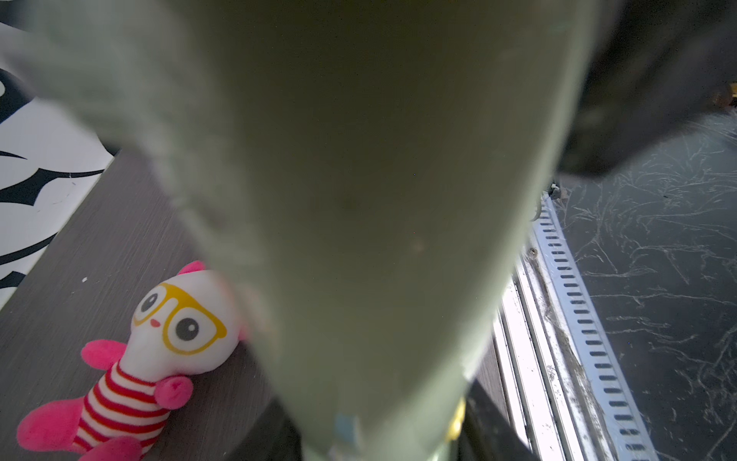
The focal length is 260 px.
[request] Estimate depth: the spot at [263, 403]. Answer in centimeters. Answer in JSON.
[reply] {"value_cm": 7.3}
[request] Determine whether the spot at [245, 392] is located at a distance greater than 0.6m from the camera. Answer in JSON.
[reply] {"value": false}
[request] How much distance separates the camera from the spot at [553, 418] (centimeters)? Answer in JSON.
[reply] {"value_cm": 26.8}
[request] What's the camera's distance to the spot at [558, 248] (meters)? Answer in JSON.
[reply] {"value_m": 0.366}
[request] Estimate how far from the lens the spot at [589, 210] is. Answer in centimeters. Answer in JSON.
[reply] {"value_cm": 39.3}
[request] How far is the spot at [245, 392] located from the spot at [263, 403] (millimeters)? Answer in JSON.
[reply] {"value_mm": 293}
